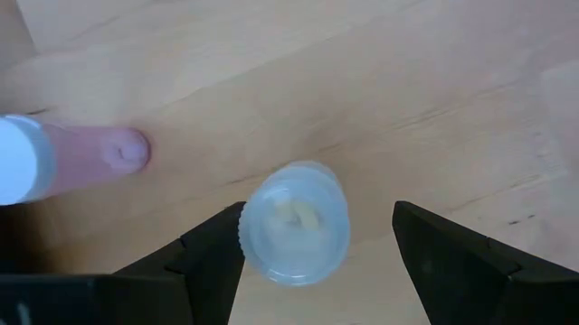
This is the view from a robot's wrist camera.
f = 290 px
Input: lateral/vertical alignment correction for the pink bottle at (59, 158)
No need to be exact.
Output: Left: 9 centimeters, then up: 2 centimeters
